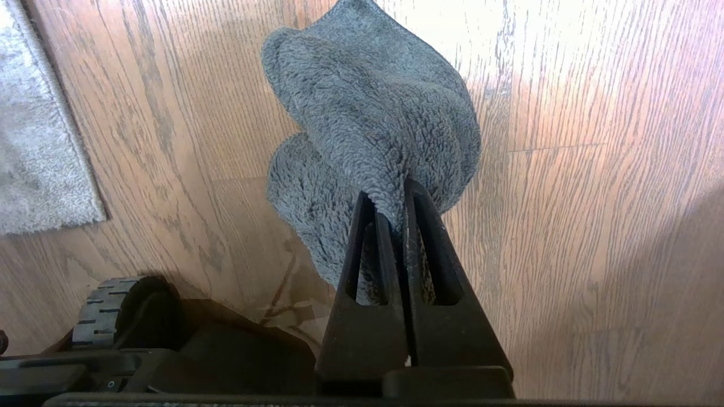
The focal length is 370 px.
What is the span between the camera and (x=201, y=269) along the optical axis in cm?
52.9

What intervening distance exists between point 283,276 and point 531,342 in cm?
41.2

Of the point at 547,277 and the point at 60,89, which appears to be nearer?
the point at 60,89

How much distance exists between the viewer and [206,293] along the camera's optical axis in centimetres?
54.5

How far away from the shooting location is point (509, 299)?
557 millimetres

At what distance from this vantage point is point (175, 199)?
0.48 metres

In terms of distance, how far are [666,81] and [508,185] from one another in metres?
0.21

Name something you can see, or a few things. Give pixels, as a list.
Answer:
- dark grey-teal cloth [367, 113]

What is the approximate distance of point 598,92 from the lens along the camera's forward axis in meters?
0.43

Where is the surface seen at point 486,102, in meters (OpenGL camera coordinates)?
(0.147, 0.117, -0.440)

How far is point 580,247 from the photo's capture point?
20.41 inches

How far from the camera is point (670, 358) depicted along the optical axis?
59.9 cm

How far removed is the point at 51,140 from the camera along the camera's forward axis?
433 mm

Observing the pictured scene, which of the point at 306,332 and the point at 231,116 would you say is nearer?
the point at 231,116

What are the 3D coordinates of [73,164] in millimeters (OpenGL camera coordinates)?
(-360, 44, -449)

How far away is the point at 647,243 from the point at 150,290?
0.69 m

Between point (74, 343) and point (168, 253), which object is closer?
point (74, 343)

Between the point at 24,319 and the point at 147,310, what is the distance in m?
0.26
